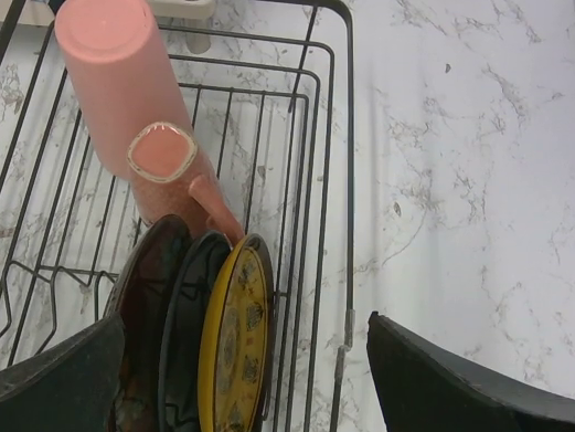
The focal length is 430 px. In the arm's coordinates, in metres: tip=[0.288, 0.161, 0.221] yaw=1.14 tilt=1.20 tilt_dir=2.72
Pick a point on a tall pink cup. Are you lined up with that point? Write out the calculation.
Tall pink cup: pixel (117, 63)
Spot straight below the gripper: (249, 374)
Error right in the picture ~ -0.078 m
Error up in the picture ~ 0.172 m
Picture right, in the arm's axes = (cos(yaw), sin(yaw)) = (cos(1.14), sin(1.14)) = (0.418, 0.909)
Picture up, in the arm's axes = (-sin(yaw), cos(yaw)) = (-0.909, 0.418)
Move = error right * picture right + error up * picture up = -0.078 * (0.418, 0.909) + 0.172 * (-0.909, 0.418) = (-0.189, 0.001) m
Target = tip + move = (0.288, 0.161) + (-0.189, 0.001) = (0.099, 0.162) m
Length of the move = sqrt((-0.189)**2 + 0.001**2) = 0.189 m
Lined up (within 0.02 m)? 0.189 >= 0.02, so no
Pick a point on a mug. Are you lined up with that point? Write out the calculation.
Mug: pixel (171, 174)
Spot straight below the gripper: (249, 374)
Error right in the picture ~ -0.049 m
Error up in the picture ~ 0.118 m
Picture right, in the arm's axes = (cos(yaw), sin(yaw)) = (cos(1.14), sin(1.14)) = (0.418, 0.909)
Picture up, in the arm's axes = (-sin(yaw), cos(yaw)) = (-0.909, 0.418)
Move = error right * picture right + error up * picture up = -0.049 * (0.418, 0.909) + 0.118 * (-0.909, 0.418) = (-0.128, 0.005) m
Target = tip + move = (0.288, 0.161) + (-0.128, 0.005) = (0.160, 0.166) m
Length of the move = sqrt((-0.128)**2 + 0.005**2) = 0.128 m
Lined up (within 0.02 m)? 0.128 >= 0.02, so no
